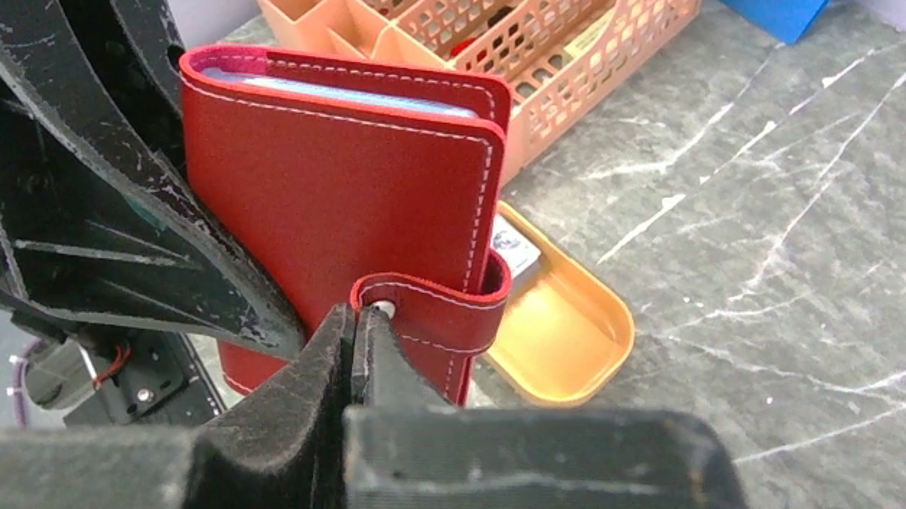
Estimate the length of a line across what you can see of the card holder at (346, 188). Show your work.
Actual size ~ 6.8 cm
Edge pixels: (207, 205), (488, 241)
Size in pixels = sqrt((488 - 207)**2 + (241 - 205)**2) = 283 px
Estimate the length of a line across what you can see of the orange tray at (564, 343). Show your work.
Actual size ~ 10.6 cm
Edge pixels: (494, 366), (578, 263)
Size in pixels = sqrt((578 - 494)**2 + (366 - 263)**2) = 133 px
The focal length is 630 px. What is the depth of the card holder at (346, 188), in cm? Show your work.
Distance = focal length * actual size / size in pixels = 630 * 6.8 / 283 = 15.1 cm
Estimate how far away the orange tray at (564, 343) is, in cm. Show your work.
Distance = focal length * actual size / size in pixels = 630 * 10.6 / 133 = 50.2 cm
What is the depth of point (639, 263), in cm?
52.8
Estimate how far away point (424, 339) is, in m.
0.152
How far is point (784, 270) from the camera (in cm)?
50.1
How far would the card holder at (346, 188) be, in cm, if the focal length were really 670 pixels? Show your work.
Distance = focal length * actual size / size in pixels = 670 * 6.8 / 283 = 16.1 cm
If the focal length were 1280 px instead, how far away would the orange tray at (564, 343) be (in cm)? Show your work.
Distance = focal length * actual size / size in pixels = 1280 * 10.6 / 133 = 102.0 cm
